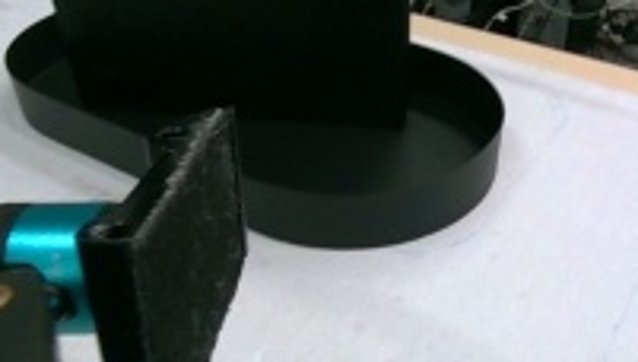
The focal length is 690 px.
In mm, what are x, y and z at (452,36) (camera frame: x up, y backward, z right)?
(109, -515, 101)

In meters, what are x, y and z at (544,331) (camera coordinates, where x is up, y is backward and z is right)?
(-0.057, -0.254, 0.086)

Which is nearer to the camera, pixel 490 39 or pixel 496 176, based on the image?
pixel 496 176

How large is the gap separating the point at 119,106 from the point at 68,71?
6.1 centimetres

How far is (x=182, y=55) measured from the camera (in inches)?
14.84

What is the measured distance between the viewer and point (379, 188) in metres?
0.332

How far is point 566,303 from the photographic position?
10.46 inches

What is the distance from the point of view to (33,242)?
3.42 inches

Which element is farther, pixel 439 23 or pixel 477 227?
pixel 439 23

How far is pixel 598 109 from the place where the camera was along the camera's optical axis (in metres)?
0.388

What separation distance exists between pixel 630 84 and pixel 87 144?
0.332 metres

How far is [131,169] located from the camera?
34.8 cm

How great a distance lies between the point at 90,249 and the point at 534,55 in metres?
0.461

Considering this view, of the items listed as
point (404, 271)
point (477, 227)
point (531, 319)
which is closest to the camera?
point (531, 319)

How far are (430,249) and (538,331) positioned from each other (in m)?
0.061

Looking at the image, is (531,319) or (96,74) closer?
(531,319)

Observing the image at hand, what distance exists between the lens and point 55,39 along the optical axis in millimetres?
452

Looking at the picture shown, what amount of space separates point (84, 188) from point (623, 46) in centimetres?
192.0

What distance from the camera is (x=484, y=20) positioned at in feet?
5.480

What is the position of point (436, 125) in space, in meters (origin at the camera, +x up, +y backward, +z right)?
(0.031, -0.378, 0.065)

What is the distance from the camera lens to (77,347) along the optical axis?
262mm

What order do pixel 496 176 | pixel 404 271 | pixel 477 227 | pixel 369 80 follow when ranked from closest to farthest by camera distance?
pixel 404 271 < pixel 477 227 < pixel 496 176 < pixel 369 80

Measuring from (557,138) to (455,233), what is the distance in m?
0.102
